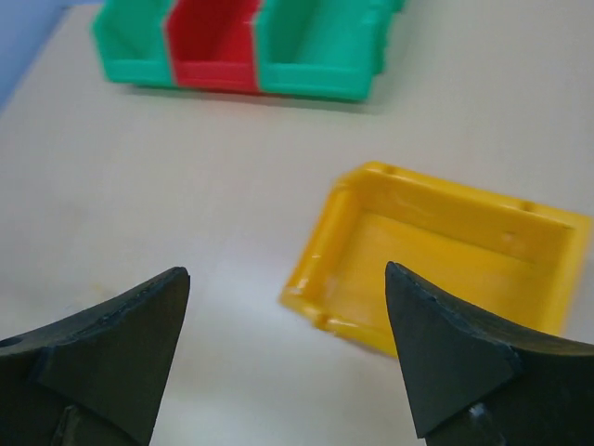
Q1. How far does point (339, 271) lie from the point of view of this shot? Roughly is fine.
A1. Approximately 32 cm

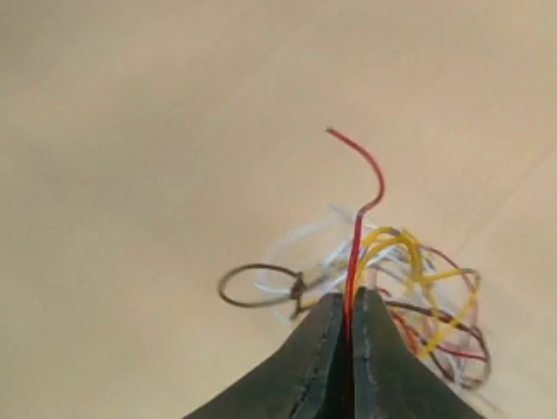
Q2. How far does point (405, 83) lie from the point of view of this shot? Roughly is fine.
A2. Approximately 44 cm

